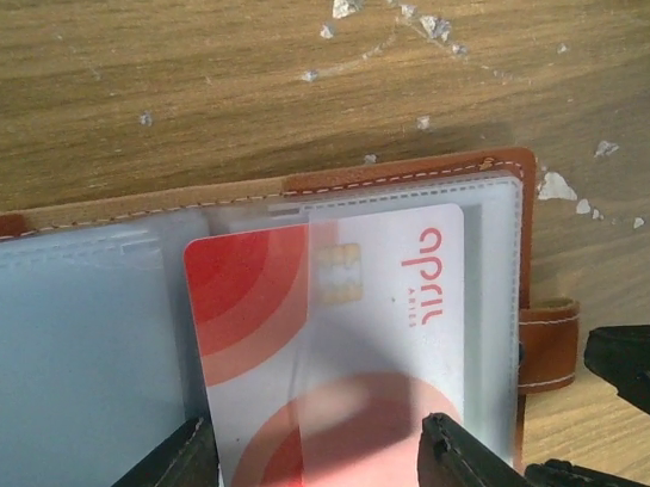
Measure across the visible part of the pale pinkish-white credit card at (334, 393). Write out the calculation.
True size ≈ 5.4 cm
Endpoints: (211, 409), (463, 377)
Apparent size = √((463 - 211)² + (409 - 377)²) = 254 px
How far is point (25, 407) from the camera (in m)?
0.080
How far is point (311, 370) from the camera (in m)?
0.091
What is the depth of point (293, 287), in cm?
8.6
